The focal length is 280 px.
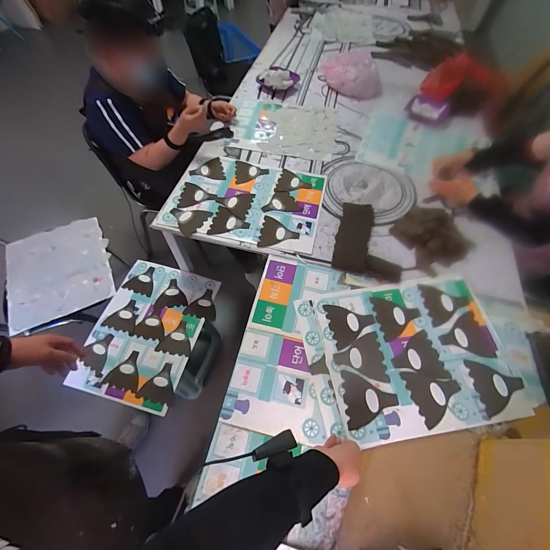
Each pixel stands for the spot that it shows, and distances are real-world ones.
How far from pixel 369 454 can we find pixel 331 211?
71.1 centimetres

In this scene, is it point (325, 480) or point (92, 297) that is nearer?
point (325, 480)

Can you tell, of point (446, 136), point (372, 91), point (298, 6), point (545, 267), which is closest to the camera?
point (545, 267)

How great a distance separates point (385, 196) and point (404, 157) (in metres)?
0.275

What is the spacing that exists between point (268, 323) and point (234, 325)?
0.818m

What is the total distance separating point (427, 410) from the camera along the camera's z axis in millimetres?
635

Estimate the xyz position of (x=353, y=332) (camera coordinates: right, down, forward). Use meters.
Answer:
(0.206, 0.151, 0.735)

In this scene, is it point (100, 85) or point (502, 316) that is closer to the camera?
point (502, 316)

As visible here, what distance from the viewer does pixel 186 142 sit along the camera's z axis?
3.763 ft

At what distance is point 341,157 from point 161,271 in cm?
87.9

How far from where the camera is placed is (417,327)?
0.745m

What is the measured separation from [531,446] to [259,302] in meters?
0.613

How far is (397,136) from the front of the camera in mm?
1223

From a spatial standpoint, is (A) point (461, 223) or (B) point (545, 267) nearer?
(A) point (461, 223)

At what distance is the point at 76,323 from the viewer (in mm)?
1094

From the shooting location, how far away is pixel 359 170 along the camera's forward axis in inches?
42.96

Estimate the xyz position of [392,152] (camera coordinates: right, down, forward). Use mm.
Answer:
(493, -512, 1176)

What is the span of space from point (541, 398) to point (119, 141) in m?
1.575

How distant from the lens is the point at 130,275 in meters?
1.151

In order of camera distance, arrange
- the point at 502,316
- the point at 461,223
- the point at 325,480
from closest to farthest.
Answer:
the point at 325,480, the point at 502,316, the point at 461,223

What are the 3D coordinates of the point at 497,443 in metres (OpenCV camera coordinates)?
(0.442, 0.335, 0.558)

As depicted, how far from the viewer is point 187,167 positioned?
114.0cm

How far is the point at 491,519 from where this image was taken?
49.7cm
